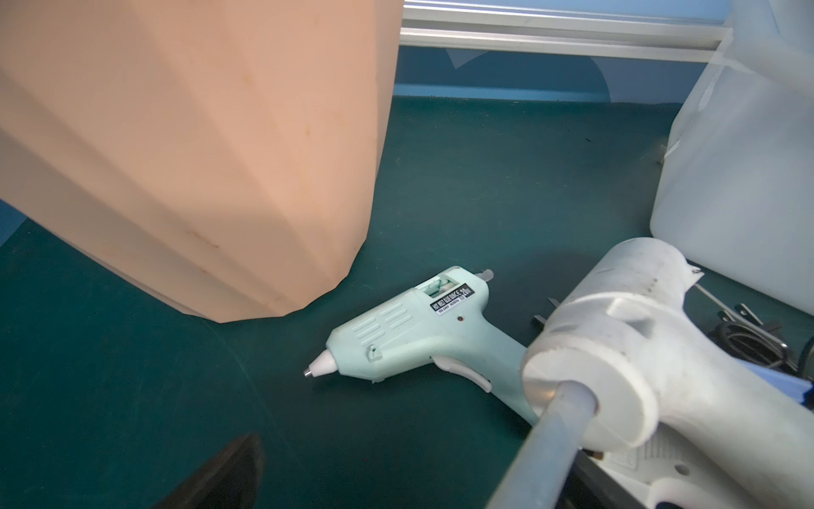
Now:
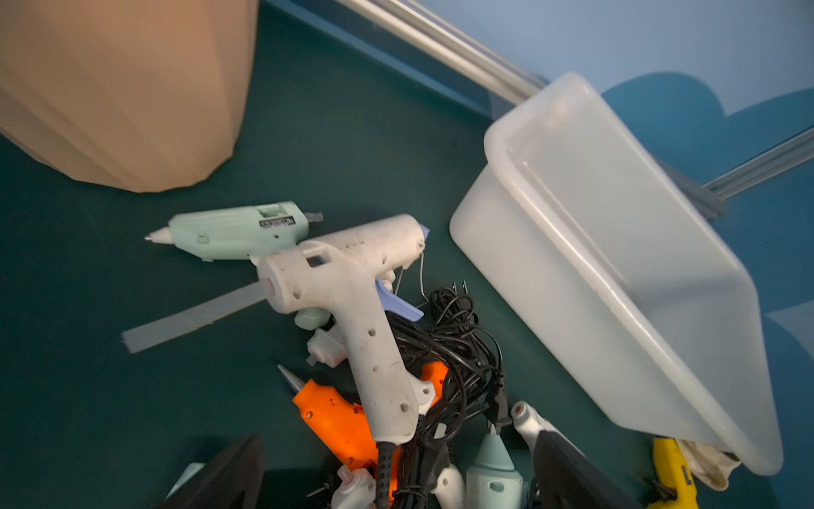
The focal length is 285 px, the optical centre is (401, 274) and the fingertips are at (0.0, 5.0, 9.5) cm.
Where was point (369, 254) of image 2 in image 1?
[673, 295]
